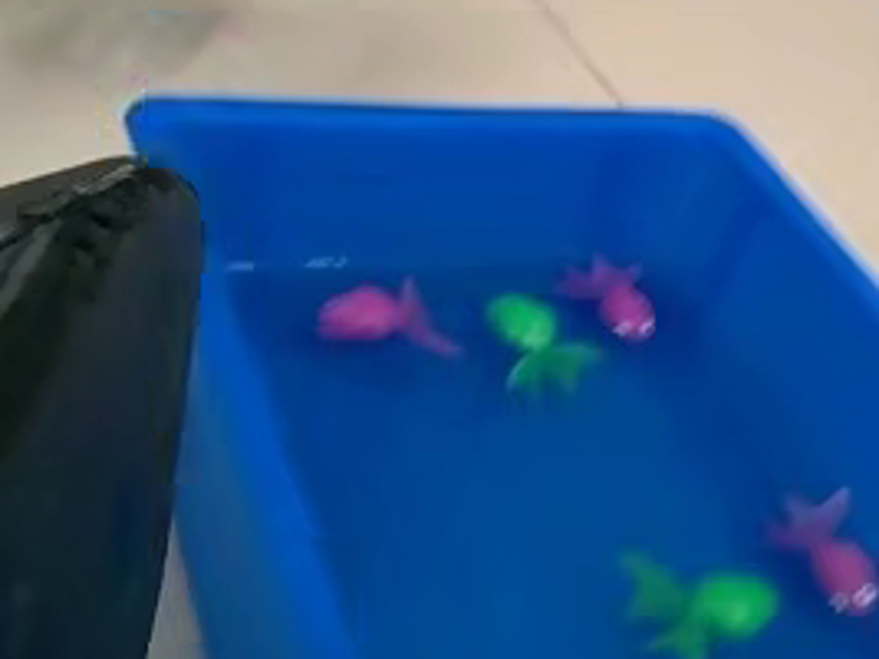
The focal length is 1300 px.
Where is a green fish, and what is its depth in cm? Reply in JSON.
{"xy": [725, 604], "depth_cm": 32.8}
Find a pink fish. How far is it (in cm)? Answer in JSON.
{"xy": [844, 571], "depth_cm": 34.5}
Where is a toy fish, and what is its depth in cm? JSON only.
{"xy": [623, 308], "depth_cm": 40.5}
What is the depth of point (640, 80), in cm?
60.0
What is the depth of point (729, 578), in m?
0.34
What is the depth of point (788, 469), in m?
0.38
